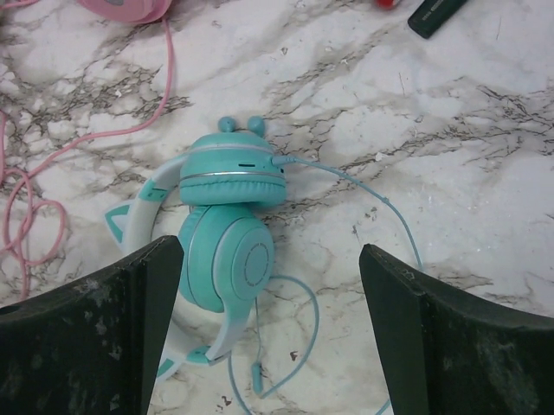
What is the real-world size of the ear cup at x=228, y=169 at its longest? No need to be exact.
8 centimetres
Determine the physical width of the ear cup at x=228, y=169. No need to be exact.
5 centimetres
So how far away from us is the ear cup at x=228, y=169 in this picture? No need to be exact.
24 centimetres
